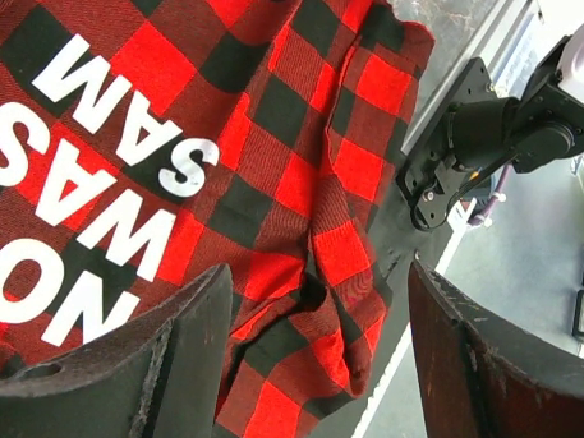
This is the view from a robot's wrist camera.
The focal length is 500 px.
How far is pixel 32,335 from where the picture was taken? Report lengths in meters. approximately 0.241 m
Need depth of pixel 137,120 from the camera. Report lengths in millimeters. approximately 273 mm
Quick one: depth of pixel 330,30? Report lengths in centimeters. approximately 37.2 cm
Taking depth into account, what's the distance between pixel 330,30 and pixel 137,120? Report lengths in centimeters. approximately 17.4 cm
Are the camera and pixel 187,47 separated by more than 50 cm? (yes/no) no
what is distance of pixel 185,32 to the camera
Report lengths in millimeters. approximately 291 mm
